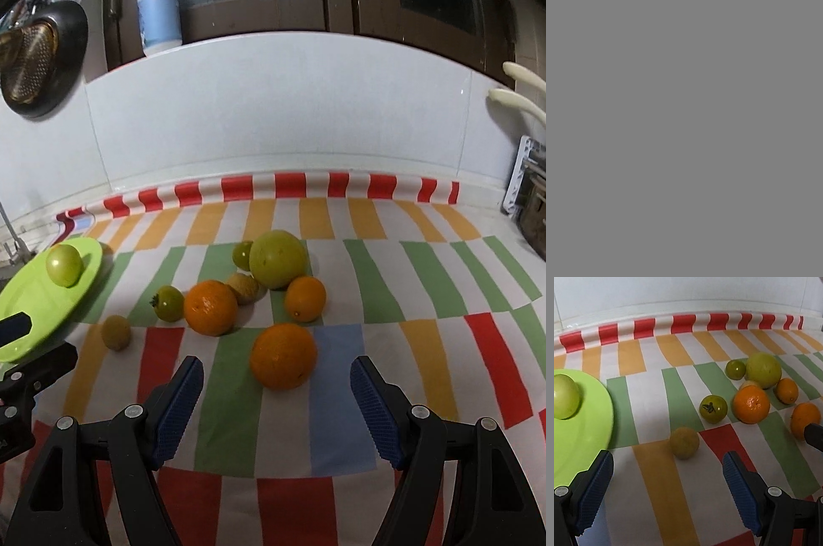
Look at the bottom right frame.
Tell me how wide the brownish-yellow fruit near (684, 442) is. Around 2.7 cm across.
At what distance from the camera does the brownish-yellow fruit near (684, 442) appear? Maybe 16.6 cm.
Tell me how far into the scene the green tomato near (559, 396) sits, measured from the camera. Roughly 18.1 cm from the viewpoint.
